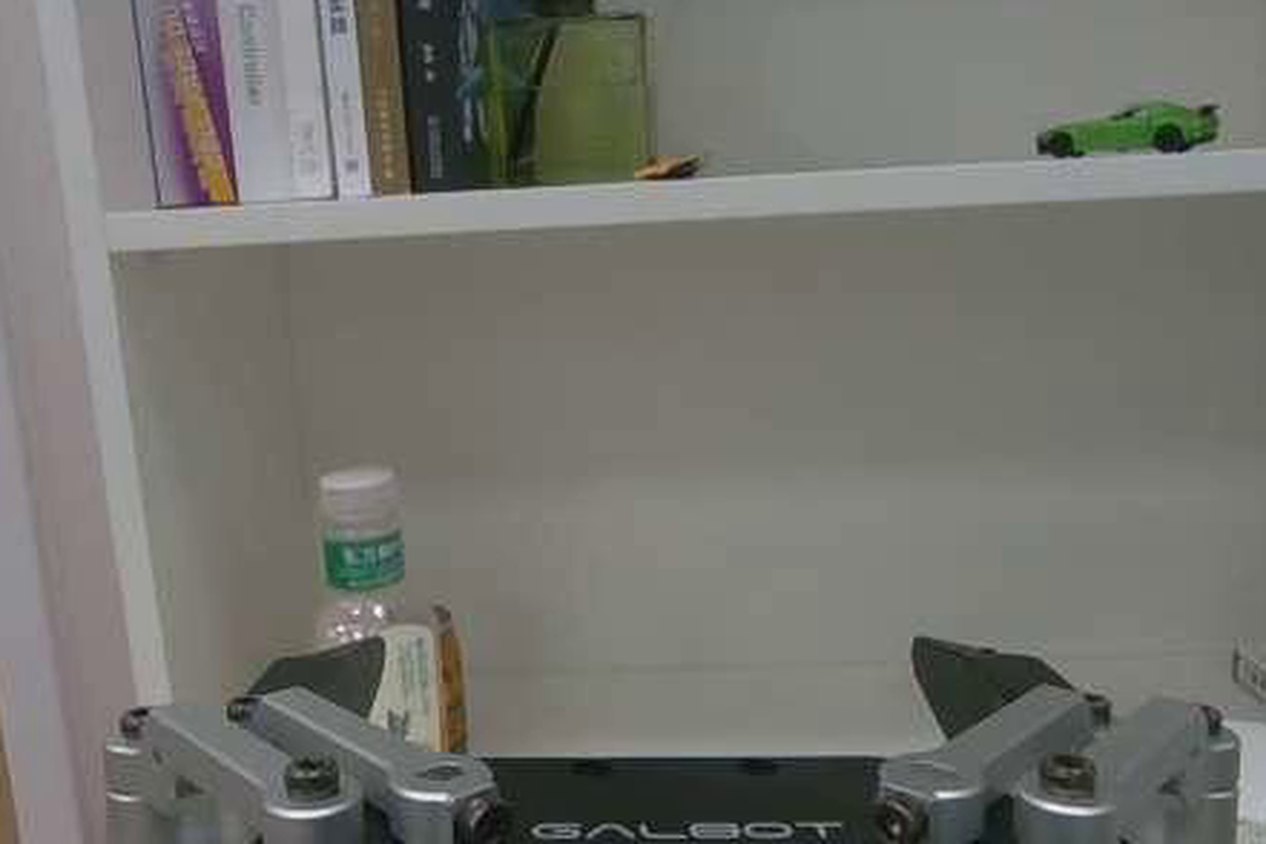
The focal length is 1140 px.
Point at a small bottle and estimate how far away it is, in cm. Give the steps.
Pixel: (572, 119)
Opposite edges: (489, 77), (647, 70)
Apparent size = sqrt((647 - 489)^2 + (77 - 70)^2) = 158 px
Physical size ≈ 8.7 cm
Depth = focal length * physical size / apparent size = 1140 * 8.7 / 158 = 62.8 cm
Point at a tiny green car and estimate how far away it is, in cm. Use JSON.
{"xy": [1172, 127], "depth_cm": 53.1}
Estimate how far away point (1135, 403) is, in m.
0.751
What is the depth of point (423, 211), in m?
0.519
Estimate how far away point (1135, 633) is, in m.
0.781
